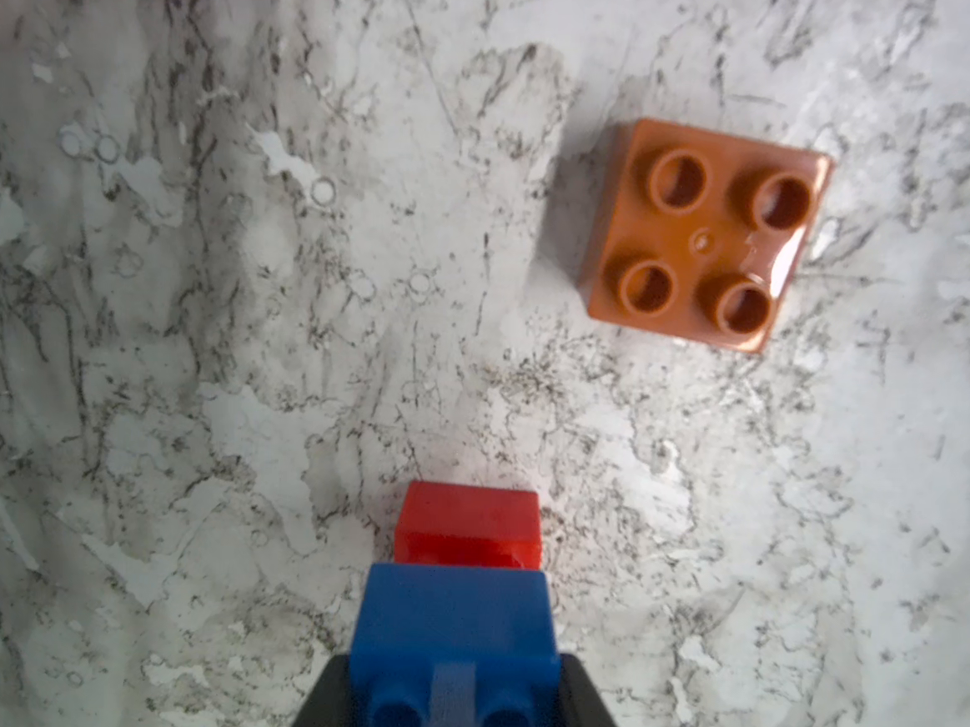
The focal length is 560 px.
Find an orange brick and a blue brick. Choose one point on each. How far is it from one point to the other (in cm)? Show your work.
Orange brick: at (711, 203), depth ≈ 8.8 cm
Blue brick: at (454, 644), depth ≈ 8.2 cm
Gap across the image ≈ 7.4 cm
Depth gap = 8.8 - 8.2 = 0.6 cm
Straight-line distance = sqrt(gap across the image^2 + depth gap^2) = sqrt(7.4^2 + 0.6^2) = 7.4 cm
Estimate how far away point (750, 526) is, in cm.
12.8
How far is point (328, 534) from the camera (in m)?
0.140
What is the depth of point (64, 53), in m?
0.107
